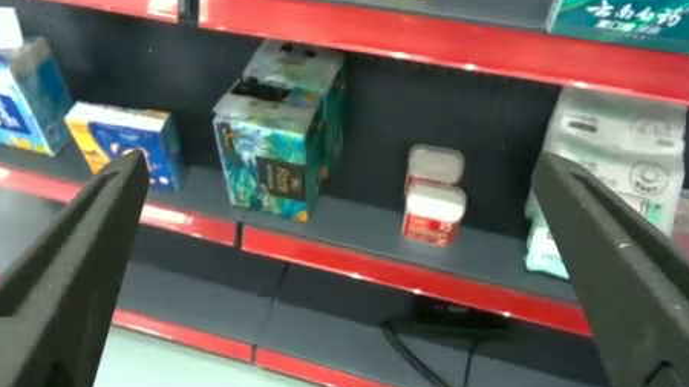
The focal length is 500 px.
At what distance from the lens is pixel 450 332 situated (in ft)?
3.473

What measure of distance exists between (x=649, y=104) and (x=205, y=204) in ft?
2.257

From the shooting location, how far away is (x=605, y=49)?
0.443 meters

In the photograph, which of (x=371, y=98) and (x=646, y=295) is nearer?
(x=646, y=295)

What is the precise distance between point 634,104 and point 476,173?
0.805 ft

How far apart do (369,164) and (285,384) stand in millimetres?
543

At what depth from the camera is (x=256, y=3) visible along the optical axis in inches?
19.21

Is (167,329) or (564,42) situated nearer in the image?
(564,42)

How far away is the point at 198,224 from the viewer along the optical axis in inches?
31.88

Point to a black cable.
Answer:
[432, 375]

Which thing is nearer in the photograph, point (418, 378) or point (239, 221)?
point (239, 221)

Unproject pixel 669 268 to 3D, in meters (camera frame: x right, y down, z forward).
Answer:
(0.055, 0.013, 0.090)

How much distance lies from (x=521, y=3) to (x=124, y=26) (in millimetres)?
721

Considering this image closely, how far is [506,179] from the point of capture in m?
0.869

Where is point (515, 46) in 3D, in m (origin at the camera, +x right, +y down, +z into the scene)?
(0.148, -0.129, 0.454)

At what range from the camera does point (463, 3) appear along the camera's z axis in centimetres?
47.3

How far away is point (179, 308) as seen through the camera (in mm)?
1088

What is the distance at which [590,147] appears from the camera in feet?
2.502
